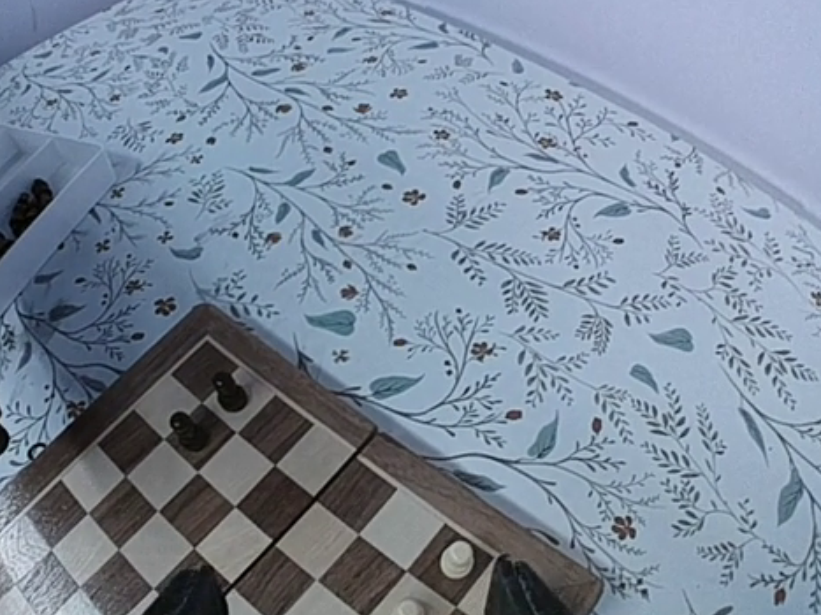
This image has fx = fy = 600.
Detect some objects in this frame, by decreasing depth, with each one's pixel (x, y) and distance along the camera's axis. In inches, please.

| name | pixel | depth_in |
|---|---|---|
| black chess piece | [25, 208] | 18.7 |
| black chess piece | [232, 397] | 12.5 |
| black chess piece | [190, 434] | 11.9 |
| white chess piece | [457, 559] | 10.1 |

